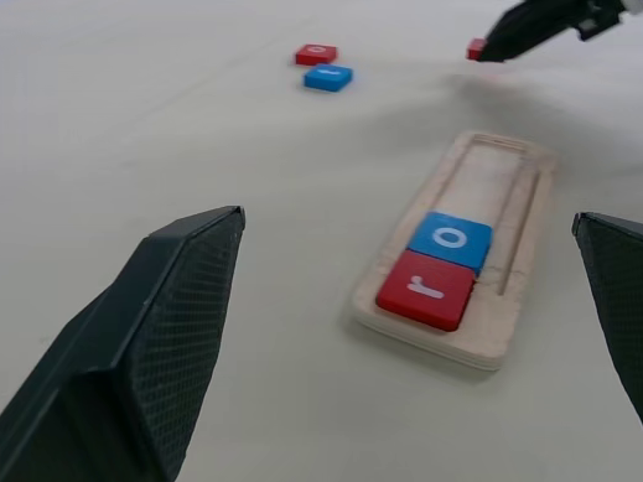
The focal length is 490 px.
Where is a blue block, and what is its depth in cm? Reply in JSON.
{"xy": [445, 237], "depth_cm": 20.7}
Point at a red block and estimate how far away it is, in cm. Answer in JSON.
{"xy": [426, 289], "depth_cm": 18.2}
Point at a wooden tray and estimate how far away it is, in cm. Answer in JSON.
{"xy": [492, 180], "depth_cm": 26.0}
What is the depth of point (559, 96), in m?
0.360
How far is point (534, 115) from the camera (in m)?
0.333
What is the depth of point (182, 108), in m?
0.342
